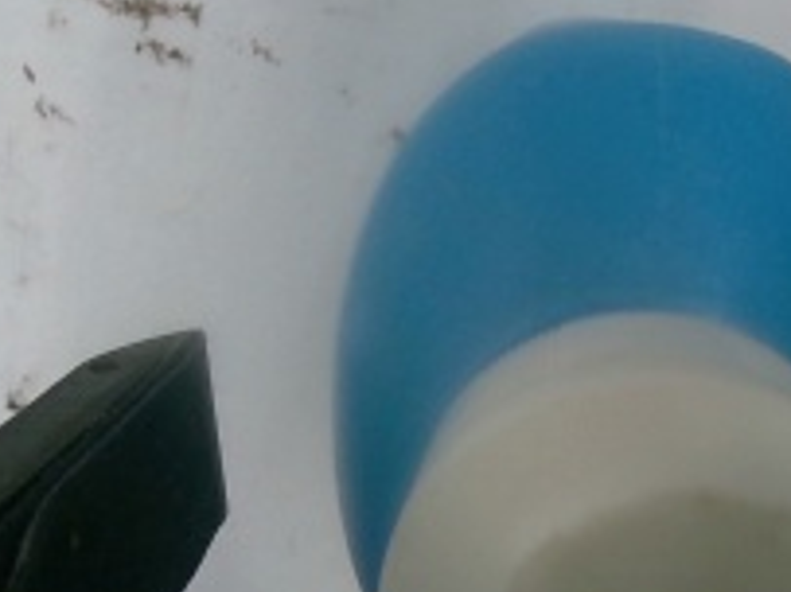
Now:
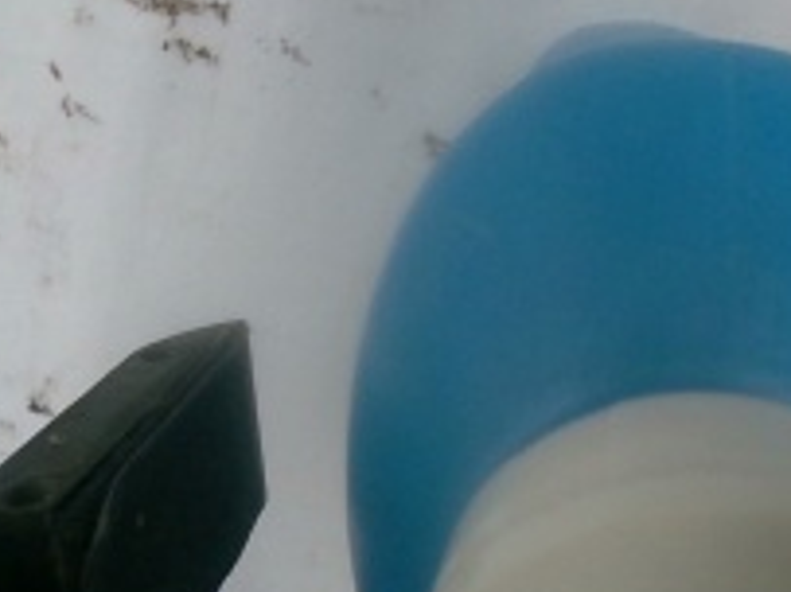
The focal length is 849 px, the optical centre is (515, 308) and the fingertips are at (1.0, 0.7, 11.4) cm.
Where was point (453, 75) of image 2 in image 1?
[419, 73]
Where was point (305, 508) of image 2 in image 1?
[281, 496]
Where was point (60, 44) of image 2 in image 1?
[33, 47]
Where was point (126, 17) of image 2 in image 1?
[99, 20]
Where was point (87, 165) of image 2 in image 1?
[62, 165]
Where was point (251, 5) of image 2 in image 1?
[221, 8]
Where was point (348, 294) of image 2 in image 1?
[321, 286]
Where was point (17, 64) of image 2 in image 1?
out of view
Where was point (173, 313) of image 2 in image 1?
[149, 309]
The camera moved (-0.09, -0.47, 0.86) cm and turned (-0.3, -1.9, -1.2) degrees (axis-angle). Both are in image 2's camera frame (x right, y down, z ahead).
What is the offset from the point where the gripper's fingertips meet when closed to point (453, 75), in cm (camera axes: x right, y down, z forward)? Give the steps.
Same point in image 1: (419, 73)
Lens distortion: small
Corrected for the turn = (419, 73) rotated by (0.3, 1.9, 1.2) degrees = (452, 67)
Disparity in y = 67 − 75 = -8 px, too small to triangulate
Depth by eye ≈ 21.3 cm
Right of the camera = (x − centre x) × depth / focal length = (453 − 515) × 21.3 / 849 = -1.6 cm
Down from the camera = (y − centre y) × depth / focal length = (75 − 308) × 21.3 / 849 = -5.8 cm
From the fingertips = (right, down, depth) − fingertips = (-1.6, -5.8, 21.3) − (1.0, 0.7, 11.4) = (-2.6, -6.5, 9.9) cm
Between the fingers? no
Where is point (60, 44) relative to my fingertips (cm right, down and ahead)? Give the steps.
Same point in image 1: (33, 47)
Lens distortion: small
Corrected for the turn = (33, 47) rotated by (0.3, 1.9, 1.2) degrees = (74, 37)
Disparity in x = 74 − 60 = 14 px
Pixels from centre = 74 − 515 = -441 px
Depth = (focal length × move right − pixels from centre × move ahead) / disparity = (849 × (-0.09) − (-441) × 0.86) / 14 = (-76.41 − (-379.26)) / 14 = 302.85 / 14 = 21.6 cm
Right of the camera = (x − centre x) × depth / focal length = (60 − 515) × 21.6 / 849 = -11.6 cm
Down from the camera = (y − centre y) × depth / focal length = (44 − 308) × 21.6 / 849 = -6.7 cm
From the fingertips = (right, down, depth) − fingertips = (-11.6, -6.7, 21.6) − (1.0, 0.7, 11.4) = (-12.6, -7.4, 10.2) cm
Between the fingers? no
